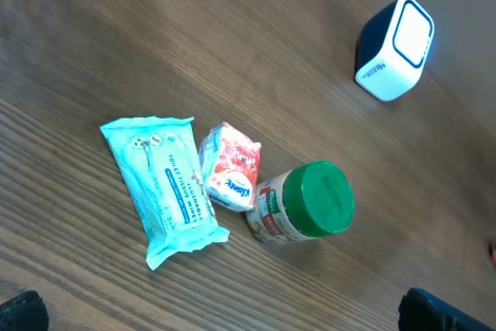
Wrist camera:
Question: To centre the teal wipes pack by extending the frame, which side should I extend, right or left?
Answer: left

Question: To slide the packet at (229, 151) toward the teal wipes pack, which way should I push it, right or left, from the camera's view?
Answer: left

